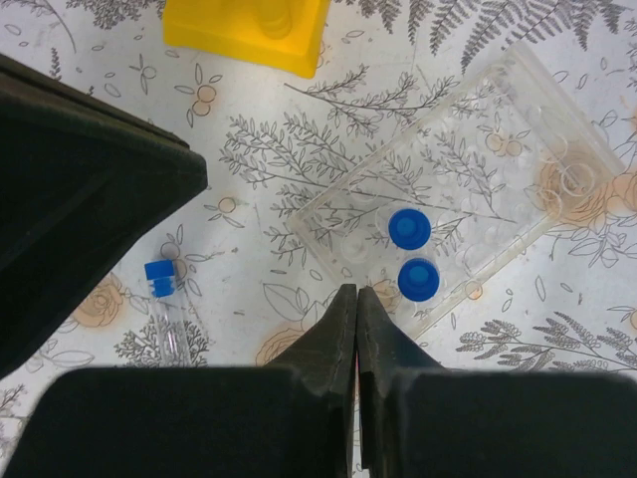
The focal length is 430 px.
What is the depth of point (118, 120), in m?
0.103
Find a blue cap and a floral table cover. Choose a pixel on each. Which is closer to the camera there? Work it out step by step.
Blue cap: pixel (407, 223), depth ≈ 13.3 cm
Floral table cover: pixel (636, 298), depth ≈ 22.2 cm
Depths: 13.3 < 22.2
Closer to the camera: blue cap
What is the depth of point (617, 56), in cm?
22.7
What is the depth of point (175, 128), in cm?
21.9
